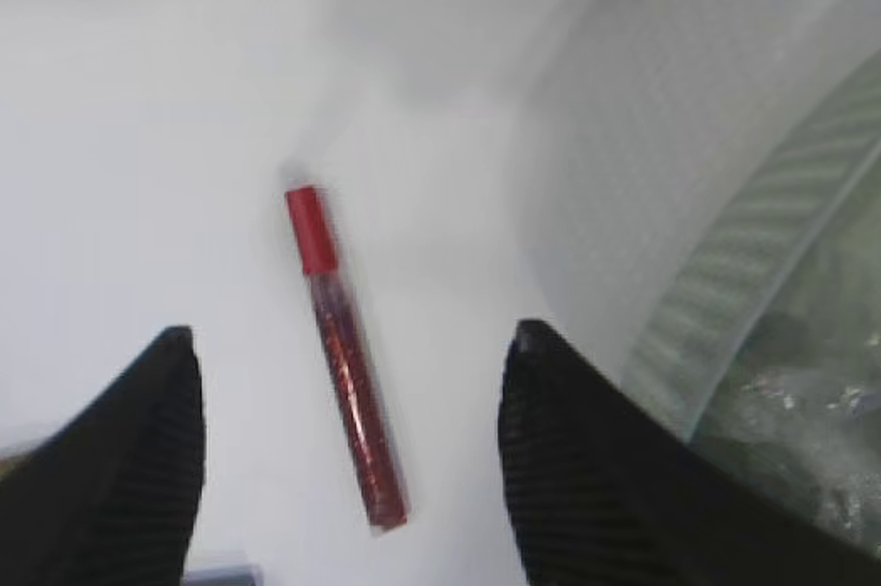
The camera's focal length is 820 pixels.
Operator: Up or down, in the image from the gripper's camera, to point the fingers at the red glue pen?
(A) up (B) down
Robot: (B) down
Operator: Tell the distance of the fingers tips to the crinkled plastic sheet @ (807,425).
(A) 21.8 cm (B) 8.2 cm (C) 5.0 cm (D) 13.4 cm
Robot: (A) 21.8 cm
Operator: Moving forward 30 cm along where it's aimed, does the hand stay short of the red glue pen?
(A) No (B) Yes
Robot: (A) No
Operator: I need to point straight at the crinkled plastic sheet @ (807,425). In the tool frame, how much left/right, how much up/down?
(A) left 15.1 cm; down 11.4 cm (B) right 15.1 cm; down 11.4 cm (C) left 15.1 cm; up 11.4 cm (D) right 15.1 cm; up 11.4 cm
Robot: (B) right 15.1 cm; down 11.4 cm
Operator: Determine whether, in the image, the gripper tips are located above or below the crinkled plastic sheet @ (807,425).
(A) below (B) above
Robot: (B) above
